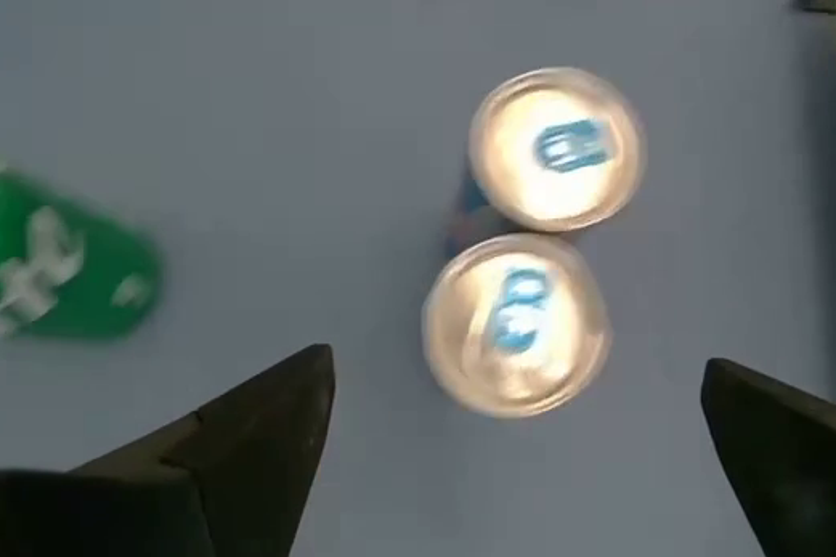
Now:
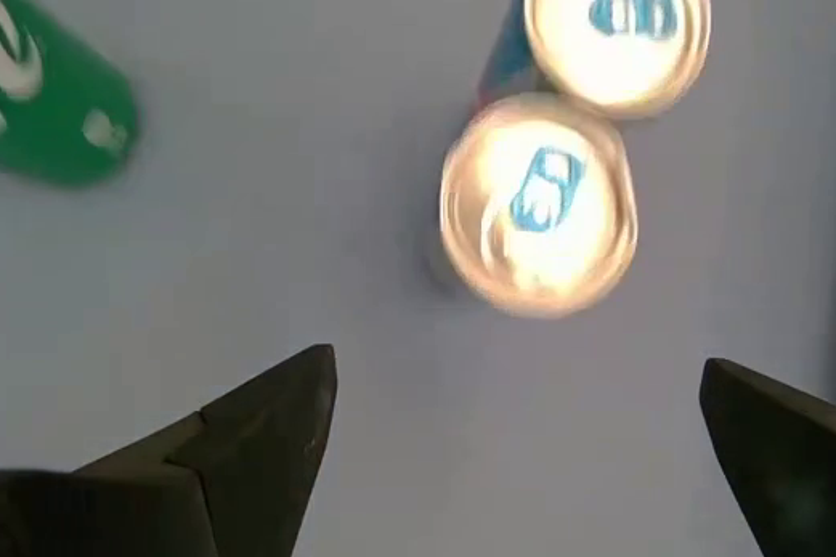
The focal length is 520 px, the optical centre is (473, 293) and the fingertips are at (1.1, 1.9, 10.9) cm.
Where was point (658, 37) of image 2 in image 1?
[596, 161]
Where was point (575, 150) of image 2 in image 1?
[539, 270]
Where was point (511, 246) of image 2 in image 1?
[491, 359]
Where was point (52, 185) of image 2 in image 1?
[87, 342]
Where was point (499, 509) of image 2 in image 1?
out of view
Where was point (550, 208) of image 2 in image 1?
[523, 322]
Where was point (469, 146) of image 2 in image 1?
[447, 282]
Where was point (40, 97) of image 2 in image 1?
[81, 273]
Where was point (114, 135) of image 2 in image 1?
[139, 293]
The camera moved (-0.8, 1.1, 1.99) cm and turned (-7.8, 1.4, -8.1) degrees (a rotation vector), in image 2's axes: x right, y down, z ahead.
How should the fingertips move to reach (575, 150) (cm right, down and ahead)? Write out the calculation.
Match in image 1: (539, 270)
Lens distortion: small
With the camera's turn undone = (539, 270) rotated by (7.8, -1.4, 8.1) degrees = (535, 207)
Parallax in y = 207 - 150 = 57 px
Pixels from centre = 207 - 293 = -86 px
Depth = (focal length * move down - pixels from centre * move ahead) / parallax = (520 * 1.1 - (-86) * 1.99) / 57 = (572 - (-171.14)) / 57 = 743.14 / 57 = 13.0 cm
Right of the camera = (x - centre x) * depth / focal length = (575 - 473) * 13.0 / 520 = 2.5 cm
Down from the camera = (y - centre y) * depth / focal length = (150 - 293) * 13.0 / 520 = -3.6 cm
Offset = (right, down, depth) - fingertips = (2.5, -3.6, 13.0) - (1.1, 1.9, 10.9) = (1.4, -5.5, 2.1) cm
If I closed now, would that point be between the fingertips? no
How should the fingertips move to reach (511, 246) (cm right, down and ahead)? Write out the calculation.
Match in image 1: (491, 359)
Lens distortion: small
With the camera's turn undone = (491, 359) rotated by (7.8, -1.4, 8.1) degrees = (474, 289)
Parallax in y = 289 - 246 = 43 px
Pixels from centre = 289 - 293 = -4 px
Depth = (focal length * move down - pixels from centre * move ahead) / parallax = (520 * 1.1 - (-4) * 1.99) / 43 = (572 - (-7.96)) / 43 = 579.96 / 43 = 13.5 cm
Right of the camera = (x - centre x) * depth / focal length = (511 - 473) * 13.5 / 520 = 1.0 cm
Down from the camera = (y - centre y) * depth / focal length = (246 - 293) * 13.5 / 520 = -1.2 cm
Offset = (right, down, depth) - fingertips = (1.0, -1.2, 13.5) - (1.1, 1.9, 10.9) = (-0.1, -3.1, 2.6) cm
If I closed now, would that point be between the fingertips? no
